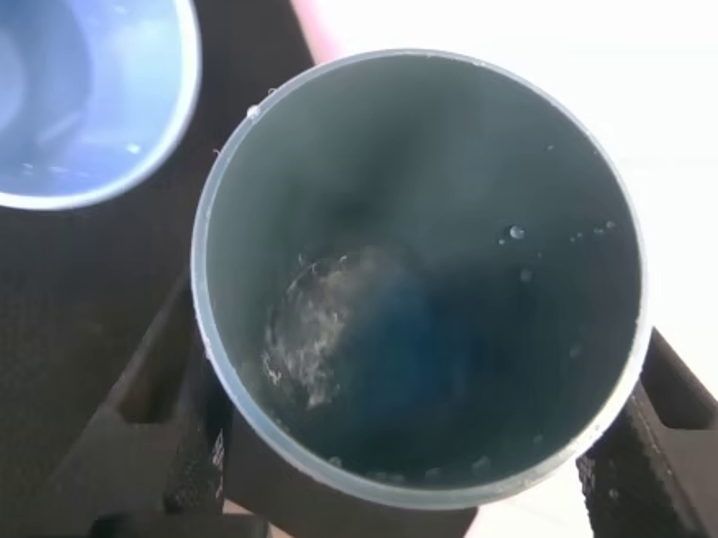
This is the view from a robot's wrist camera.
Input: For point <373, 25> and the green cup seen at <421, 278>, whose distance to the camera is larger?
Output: Point <373, 25>.
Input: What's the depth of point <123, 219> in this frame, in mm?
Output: 238 mm.
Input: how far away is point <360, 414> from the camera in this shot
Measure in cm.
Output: 13 cm.
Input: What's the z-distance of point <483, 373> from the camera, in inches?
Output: 5 in.
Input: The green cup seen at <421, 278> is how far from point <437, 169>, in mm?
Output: 35 mm.
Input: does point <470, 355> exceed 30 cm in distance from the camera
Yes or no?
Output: No.
